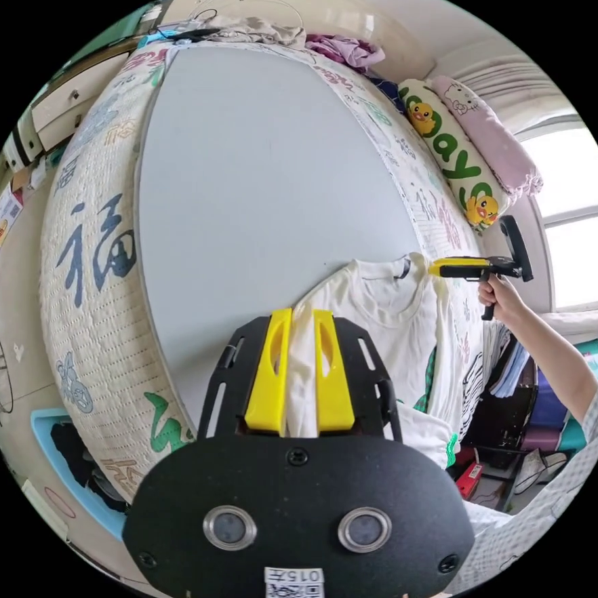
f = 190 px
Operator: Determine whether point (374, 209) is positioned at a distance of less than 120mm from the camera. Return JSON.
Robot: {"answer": false}
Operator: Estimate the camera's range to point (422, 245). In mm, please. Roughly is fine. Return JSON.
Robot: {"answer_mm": 324}
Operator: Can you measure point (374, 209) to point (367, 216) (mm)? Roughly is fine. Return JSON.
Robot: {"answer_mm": 29}
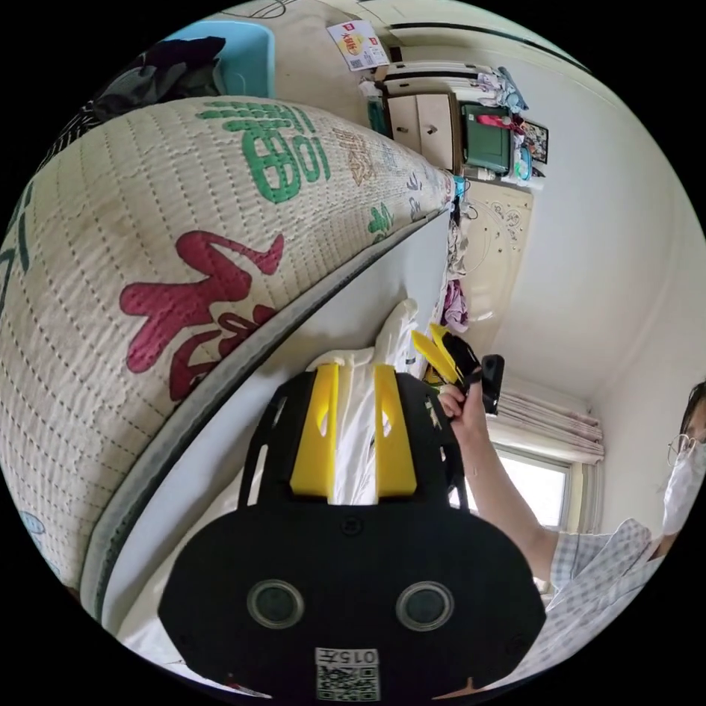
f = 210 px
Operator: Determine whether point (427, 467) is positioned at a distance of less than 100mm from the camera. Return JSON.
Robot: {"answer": true}
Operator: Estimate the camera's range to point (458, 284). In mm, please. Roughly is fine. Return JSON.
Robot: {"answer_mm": 1470}
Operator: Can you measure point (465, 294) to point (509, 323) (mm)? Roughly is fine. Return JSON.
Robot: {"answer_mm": 517}
